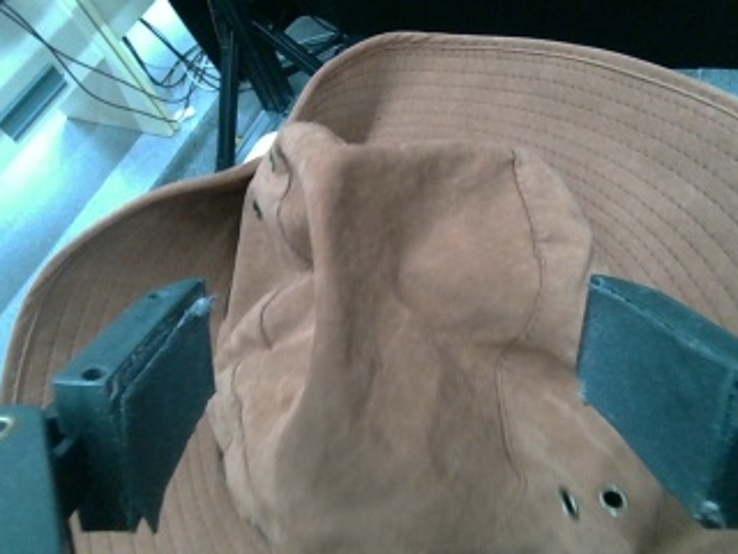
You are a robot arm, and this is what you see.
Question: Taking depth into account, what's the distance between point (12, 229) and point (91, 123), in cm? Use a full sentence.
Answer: Measured in 3D, the distance from point (12, 229) to point (91, 123) is 47.3 cm.

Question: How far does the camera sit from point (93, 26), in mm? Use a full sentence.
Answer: The range from the camera to point (93, 26) is 1291 mm.

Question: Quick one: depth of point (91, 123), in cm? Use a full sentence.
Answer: The camera is separated from point (91, 123) by 176.8 cm.

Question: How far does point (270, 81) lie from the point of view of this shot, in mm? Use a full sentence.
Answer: The z-distance from the camera to point (270, 81) is 1402 mm.

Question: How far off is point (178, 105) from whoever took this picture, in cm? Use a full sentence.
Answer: Measured from the camera, point (178, 105) is 163.5 cm away.

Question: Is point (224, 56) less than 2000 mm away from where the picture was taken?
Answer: yes

